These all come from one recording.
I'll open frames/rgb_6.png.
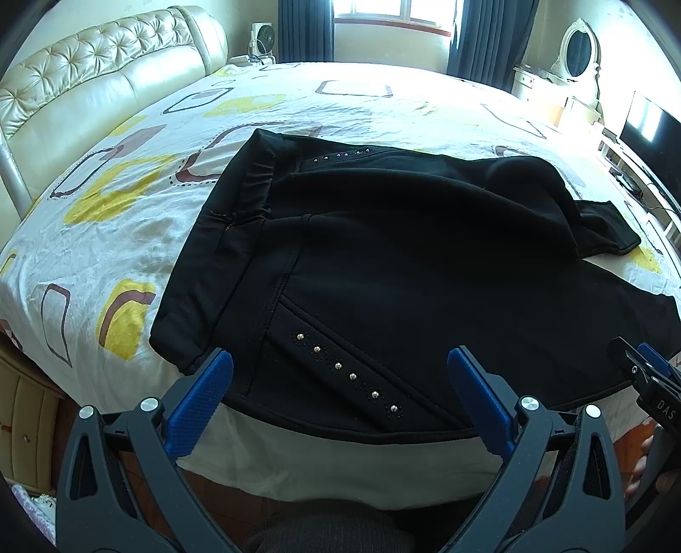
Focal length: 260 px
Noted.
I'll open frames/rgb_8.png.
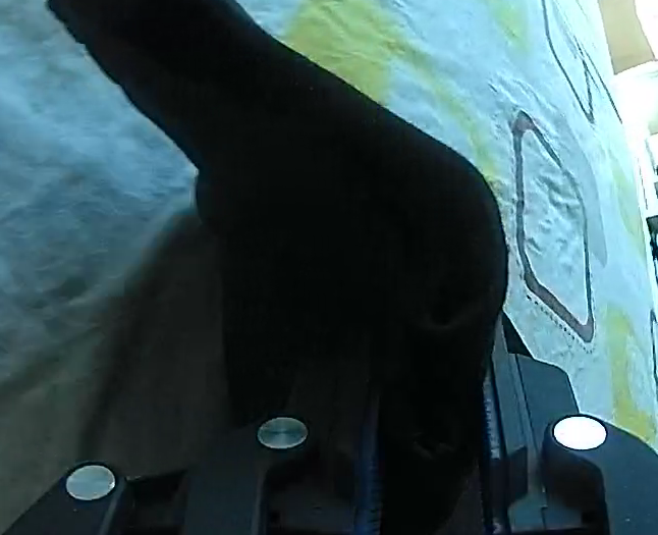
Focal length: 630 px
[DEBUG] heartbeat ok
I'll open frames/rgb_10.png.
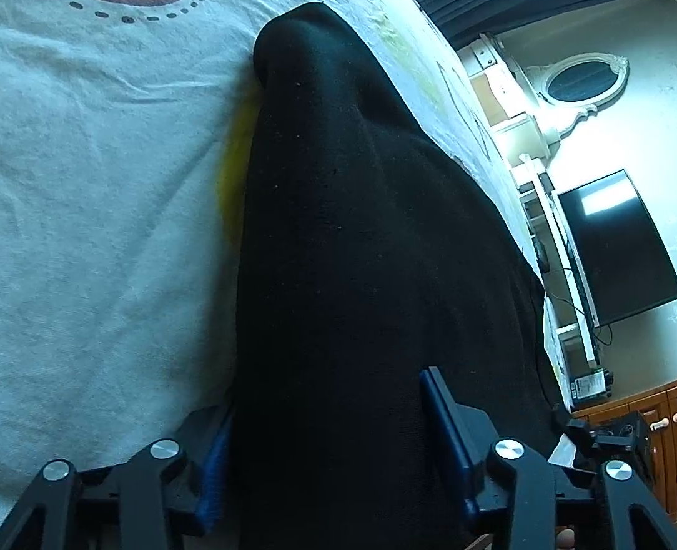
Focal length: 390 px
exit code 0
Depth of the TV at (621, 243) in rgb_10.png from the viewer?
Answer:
roughly 152.3 centimeters
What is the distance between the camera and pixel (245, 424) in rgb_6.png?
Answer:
roughly 14.5 centimeters
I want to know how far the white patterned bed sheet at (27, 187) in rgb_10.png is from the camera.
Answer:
roughly 7.0 centimeters
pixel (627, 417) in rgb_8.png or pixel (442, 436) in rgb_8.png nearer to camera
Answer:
pixel (442, 436) in rgb_8.png
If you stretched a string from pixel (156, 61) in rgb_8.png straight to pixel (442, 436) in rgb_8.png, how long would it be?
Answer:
roughly 9.1 centimeters
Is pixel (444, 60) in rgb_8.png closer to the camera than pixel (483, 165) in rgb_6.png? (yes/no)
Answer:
no
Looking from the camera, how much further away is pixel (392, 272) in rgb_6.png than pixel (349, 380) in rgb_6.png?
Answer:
roughly 5.4 centimeters
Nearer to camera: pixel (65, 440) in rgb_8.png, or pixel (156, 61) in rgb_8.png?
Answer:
pixel (156, 61) in rgb_8.png
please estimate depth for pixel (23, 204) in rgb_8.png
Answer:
roughly 17.6 centimeters
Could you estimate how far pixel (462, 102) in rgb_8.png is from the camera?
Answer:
roughly 48.2 centimeters
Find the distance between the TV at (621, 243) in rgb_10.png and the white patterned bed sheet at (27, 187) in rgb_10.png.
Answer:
roughly 206.4 centimeters
